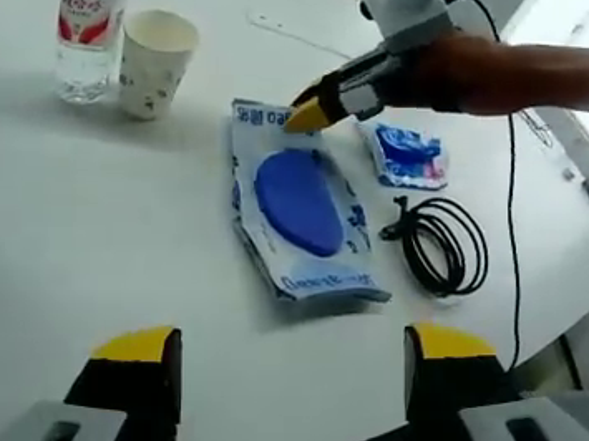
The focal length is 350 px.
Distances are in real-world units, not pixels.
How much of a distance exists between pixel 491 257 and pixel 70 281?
471mm

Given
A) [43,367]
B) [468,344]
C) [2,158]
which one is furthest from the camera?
[2,158]

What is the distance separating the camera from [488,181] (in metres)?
0.57

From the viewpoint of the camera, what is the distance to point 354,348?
253mm

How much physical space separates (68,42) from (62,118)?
0.07 meters

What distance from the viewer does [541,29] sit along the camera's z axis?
1.98 meters

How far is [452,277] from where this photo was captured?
34.7cm

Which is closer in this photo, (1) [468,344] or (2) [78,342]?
(1) [468,344]

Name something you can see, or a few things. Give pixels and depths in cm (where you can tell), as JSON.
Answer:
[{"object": "water bottle", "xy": [92, 7]}, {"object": "paper cup", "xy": [156, 65], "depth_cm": 23.2}, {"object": "small blue tissue pack", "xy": [410, 156], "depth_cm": 43.2}, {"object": "coiled black cable", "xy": [443, 247]}, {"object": "blue-and-white wipes pack", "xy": [301, 201], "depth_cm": 29.8}]

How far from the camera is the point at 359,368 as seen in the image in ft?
0.80

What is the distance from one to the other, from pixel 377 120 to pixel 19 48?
0.48 meters

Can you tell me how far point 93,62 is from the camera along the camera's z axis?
0.746 feet

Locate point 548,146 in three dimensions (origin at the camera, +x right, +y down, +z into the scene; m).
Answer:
(1.093, -0.281, 1.196)

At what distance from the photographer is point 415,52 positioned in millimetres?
260

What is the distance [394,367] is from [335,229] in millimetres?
127

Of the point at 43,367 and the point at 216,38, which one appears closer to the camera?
the point at 43,367

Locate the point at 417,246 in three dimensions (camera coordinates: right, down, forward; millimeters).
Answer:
(124, 28, 342)

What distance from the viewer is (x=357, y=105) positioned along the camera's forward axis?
29.5cm
